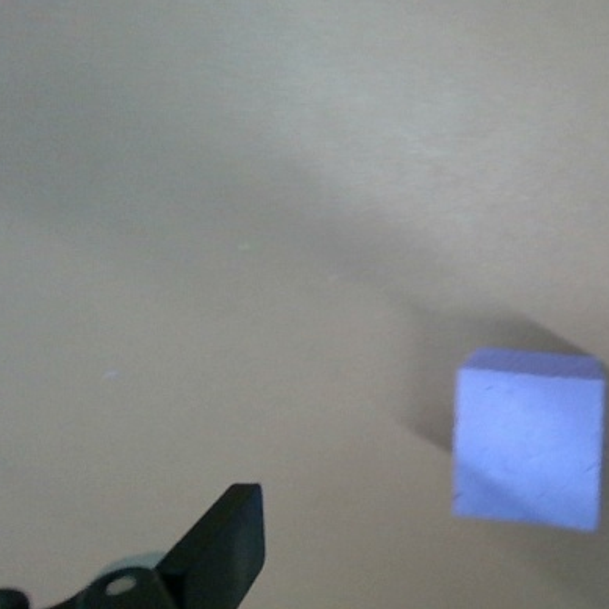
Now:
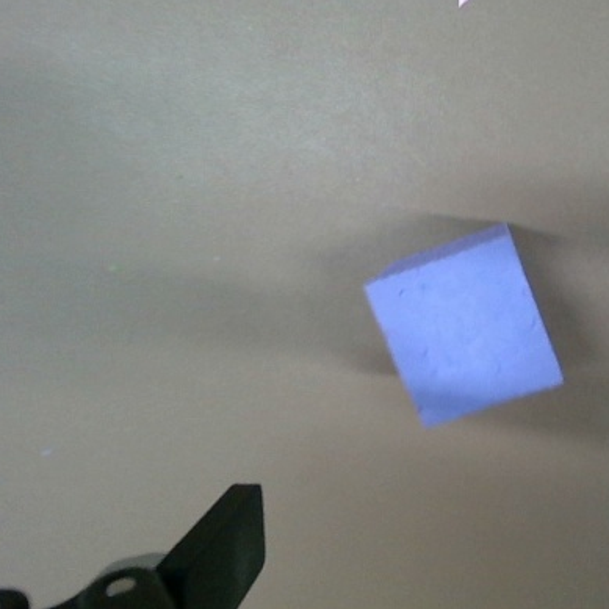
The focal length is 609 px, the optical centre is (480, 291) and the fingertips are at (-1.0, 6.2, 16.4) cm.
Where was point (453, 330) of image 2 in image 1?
[519, 441]
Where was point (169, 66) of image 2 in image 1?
[372, 105]
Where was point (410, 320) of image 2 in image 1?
[486, 415]
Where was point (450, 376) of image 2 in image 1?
[498, 479]
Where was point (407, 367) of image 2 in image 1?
[464, 454]
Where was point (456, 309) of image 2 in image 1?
[529, 423]
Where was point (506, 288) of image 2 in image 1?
[580, 425]
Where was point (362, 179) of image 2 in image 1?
[488, 266]
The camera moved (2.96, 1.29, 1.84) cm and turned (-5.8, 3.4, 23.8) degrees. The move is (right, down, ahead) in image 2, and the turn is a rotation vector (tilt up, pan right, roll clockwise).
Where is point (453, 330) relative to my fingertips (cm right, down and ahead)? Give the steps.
Match in image 1: (519, 441)
Lens distortion: small
Without the rotation = (519, 441) rotated by (5.8, -3.4, -23.8) degrees = (527, 358)
Disparity in x = 527 - 453 = 74 px
Pixels from centre = 527 - 480 = 47 px
Depth = (focal length · move right - pixels from centre · move ahead) / disparity = (609 · 2.96 - 47 · 1.84) / 74 = (1802.64 - 86.48) / 74 = 1716.16 / 74 = 23.2 cm
Right of the camera = (x - centre x) · depth / focal length = (453 - 480) · 23.2 / 609 = -1.0 cm
Down from the camera = (y - centre y) · depth / focal length = (330 - 291) · 23.2 / 609 = 1.5 cm
From the fingertips = (right, down, depth) - fingertips = (-1.0, 1.5, 23.2) - (-1.0, 6.2, 16.4) = (0.0, -4.7, 6.8) cm
Would the fingertips close on that exact spot? no
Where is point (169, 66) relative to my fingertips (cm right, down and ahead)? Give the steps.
Match in image 1: (372, 105)
Lens distortion: small
Without the rotation = (372, 105) rotated by (5.8, -3.4, -23.8) degrees = (249, 104)
Disparity in x = 249 - 169 = 80 px
Pixels from centre = 249 - 480 = -231 px
Depth = (focal length · move right - pixels from centre · move ahead) / disparity = (609 · 2.96 - (-231) · 1.84) / 80 = (1802.64 - (-425.04)) / 80 = 2227.68 / 80 = 27.8 cm
Right of the camera ≈ -14.4 cm
Down from the camera ≈ -10.4 cm
From the fingertips = (right, down, depth) - fingertips = (-14.4, -10.4, 27.8) - (-1.0, 6.2, 16.4) = (-13.4, -16.6, 11.4) cm
Would the fingertips close on that exact spot? no
